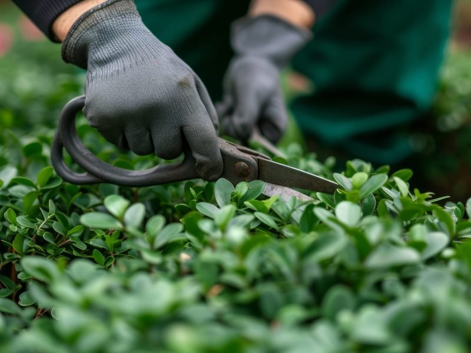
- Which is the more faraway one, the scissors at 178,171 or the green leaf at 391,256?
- The farther one is the scissors.
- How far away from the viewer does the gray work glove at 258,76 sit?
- That's 865mm.
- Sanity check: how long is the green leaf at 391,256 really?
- Maybe 31mm.
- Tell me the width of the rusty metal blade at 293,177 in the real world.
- Best guess: 15mm.
